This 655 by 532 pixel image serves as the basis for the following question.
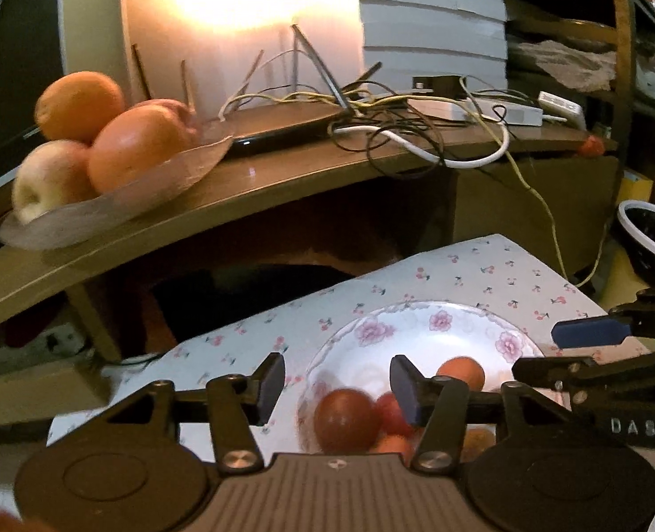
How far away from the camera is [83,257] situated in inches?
7.94

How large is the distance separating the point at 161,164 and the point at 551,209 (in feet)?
1.592

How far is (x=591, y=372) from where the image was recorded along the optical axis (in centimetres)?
10.4

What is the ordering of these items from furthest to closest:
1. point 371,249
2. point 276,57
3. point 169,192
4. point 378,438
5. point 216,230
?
point 276,57, point 371,249, point 216,230, point 169,192, point 378,438

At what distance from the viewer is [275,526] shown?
0.038 m

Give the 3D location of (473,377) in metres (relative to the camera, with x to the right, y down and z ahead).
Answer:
(0.096, 0.073, 0.194)

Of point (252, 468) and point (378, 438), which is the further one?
point (378, 438)

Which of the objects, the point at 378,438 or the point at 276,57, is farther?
the point at 276,57

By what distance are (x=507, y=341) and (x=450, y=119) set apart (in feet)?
1.213

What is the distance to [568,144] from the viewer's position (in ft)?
1.263

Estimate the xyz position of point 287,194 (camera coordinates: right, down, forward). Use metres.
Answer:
(-0.033, -0.059, 0.264)

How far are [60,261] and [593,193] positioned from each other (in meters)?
0.730

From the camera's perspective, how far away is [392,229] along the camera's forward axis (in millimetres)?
470

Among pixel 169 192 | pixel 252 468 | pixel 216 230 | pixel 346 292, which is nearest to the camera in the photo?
pixel 252 468

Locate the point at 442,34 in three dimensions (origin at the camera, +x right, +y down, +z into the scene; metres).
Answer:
(0.240, -0.502, 0.551)

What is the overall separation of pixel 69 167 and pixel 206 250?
7.18 inches

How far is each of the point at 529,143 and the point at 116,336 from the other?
1.768ft

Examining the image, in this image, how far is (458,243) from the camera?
1.268 feet

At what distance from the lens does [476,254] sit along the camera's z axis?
35.5 centimetres

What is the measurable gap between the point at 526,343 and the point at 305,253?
233mm

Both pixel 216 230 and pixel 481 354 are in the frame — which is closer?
pixel 481 354

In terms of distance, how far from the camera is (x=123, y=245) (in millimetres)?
216

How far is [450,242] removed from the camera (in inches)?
15.30
